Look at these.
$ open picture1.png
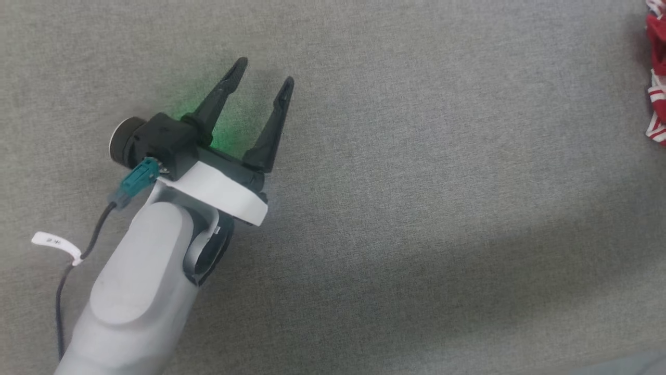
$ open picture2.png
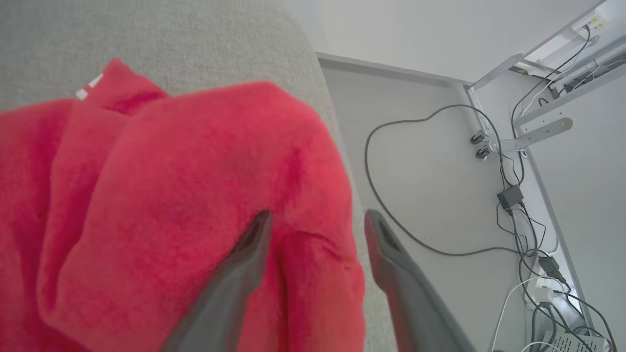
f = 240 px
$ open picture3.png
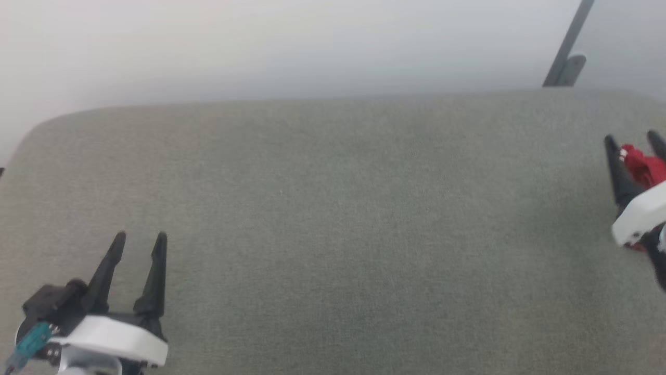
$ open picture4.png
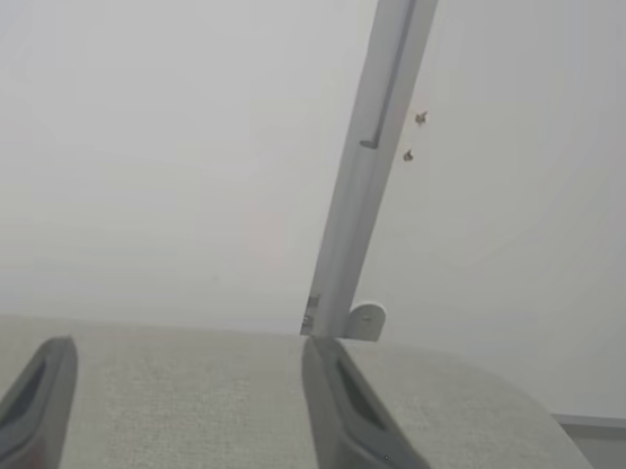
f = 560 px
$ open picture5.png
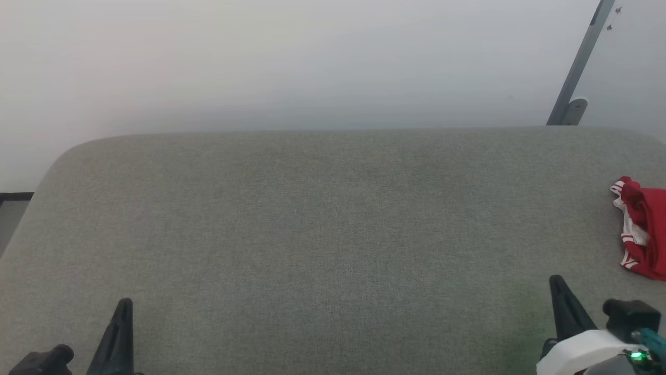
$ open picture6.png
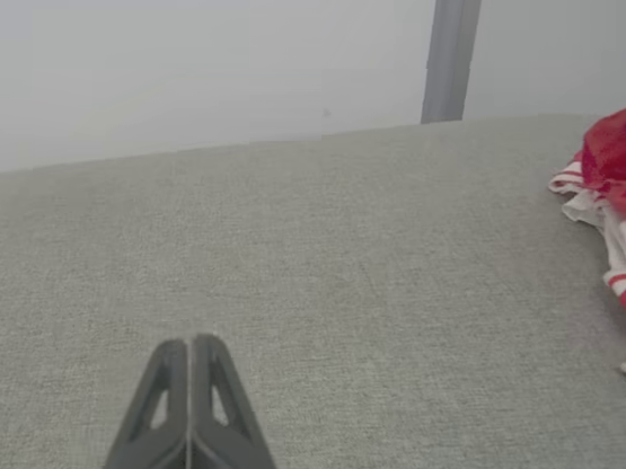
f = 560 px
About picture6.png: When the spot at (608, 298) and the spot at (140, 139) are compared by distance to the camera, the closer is the spot at (608, 298).
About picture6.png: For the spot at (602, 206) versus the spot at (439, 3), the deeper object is the spot at (439, 3).
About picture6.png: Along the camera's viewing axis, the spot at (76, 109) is 22 inches out.
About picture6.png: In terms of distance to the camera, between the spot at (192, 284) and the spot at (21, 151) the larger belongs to the spot at (21, 151).
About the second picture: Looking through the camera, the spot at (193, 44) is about 9 inches away.
